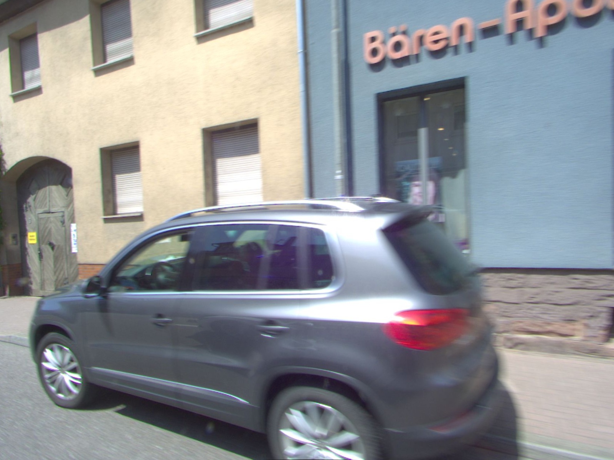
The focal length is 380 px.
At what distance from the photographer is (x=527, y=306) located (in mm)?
4151

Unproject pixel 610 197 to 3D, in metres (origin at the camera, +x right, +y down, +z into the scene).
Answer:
(3.06, -0.31, 3.78)

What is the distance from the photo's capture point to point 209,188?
615cm

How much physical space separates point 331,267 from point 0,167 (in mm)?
9872

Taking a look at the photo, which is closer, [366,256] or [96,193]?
[366,256]

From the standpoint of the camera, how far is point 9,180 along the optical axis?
349 inches

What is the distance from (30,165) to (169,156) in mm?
4564

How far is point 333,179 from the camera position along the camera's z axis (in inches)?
200

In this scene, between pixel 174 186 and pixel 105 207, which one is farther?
pixel 105 207

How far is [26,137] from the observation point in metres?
8.23

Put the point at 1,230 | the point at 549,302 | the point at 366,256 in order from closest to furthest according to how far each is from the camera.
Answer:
1. the point at 366,256
2. the point at 549,302
3. the point at 1,230

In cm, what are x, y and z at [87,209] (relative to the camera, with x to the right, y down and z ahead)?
(-430, -37, 740)

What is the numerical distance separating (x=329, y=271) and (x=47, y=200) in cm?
871

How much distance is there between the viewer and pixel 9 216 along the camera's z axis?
29.0ft

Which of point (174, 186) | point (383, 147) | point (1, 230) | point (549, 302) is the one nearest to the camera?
point (549, 302)

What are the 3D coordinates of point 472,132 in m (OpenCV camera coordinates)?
(1.90, -1.07, 4.32)

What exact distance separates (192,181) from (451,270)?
16.4 feet

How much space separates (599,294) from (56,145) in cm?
930

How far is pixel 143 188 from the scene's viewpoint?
22.1 ft

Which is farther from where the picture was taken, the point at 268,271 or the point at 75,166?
the point at 75,166

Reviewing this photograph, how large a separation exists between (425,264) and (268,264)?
90 centimetres

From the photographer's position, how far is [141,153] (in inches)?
278

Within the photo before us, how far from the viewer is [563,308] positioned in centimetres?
401
